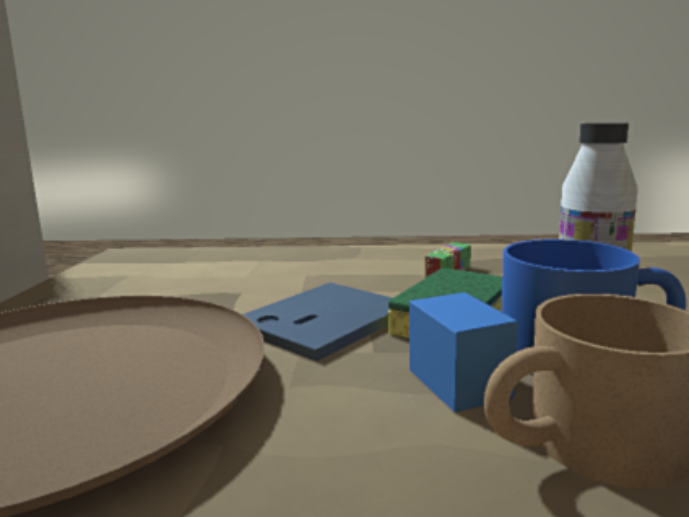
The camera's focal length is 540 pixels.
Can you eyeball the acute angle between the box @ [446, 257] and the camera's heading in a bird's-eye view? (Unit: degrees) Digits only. 36
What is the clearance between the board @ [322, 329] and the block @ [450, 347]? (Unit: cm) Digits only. 5.3
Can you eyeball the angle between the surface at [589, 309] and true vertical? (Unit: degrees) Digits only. 0
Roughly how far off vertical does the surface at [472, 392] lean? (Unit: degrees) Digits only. 0
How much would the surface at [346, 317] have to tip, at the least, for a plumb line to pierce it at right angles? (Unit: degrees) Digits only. 0
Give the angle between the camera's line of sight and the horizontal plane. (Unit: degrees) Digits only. 15
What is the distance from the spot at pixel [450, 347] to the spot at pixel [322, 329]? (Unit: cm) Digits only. 11.9
